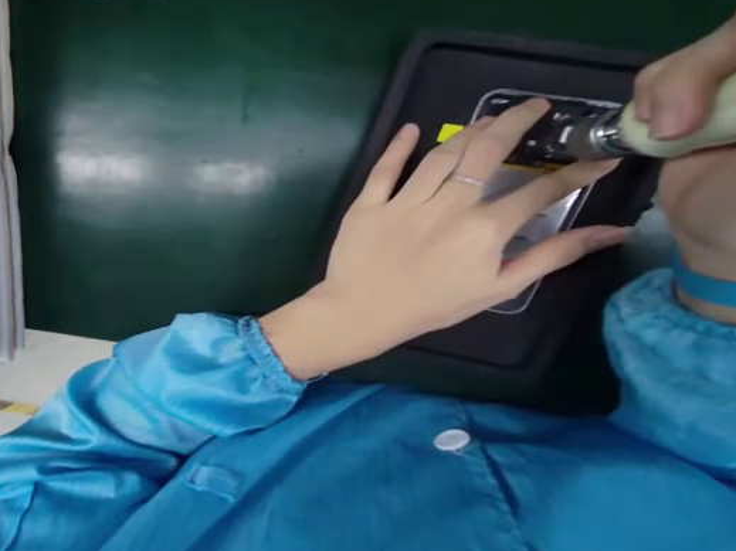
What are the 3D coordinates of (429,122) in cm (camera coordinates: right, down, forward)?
(3.2, -11.7, 29.4)

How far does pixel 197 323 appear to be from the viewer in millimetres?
274

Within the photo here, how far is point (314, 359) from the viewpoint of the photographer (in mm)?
261

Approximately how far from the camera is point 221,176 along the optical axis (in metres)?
0.289

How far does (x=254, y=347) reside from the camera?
0.865 feet

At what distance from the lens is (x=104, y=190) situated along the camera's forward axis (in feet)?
0.919

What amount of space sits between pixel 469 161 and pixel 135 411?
0.883ft

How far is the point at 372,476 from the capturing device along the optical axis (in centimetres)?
25.7

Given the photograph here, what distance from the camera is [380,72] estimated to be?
11.50 inches

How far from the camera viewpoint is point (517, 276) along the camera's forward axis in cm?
28.2

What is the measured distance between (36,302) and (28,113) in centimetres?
18.6

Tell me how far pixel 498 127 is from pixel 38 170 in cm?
29.0

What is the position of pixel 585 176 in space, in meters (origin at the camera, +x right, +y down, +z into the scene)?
(0.106, -0.070, 0.300)

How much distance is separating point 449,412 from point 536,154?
21.3cm

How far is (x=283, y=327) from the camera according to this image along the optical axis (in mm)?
267

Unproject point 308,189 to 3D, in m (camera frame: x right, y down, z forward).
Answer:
(-0.038, -0.073, 0.301)
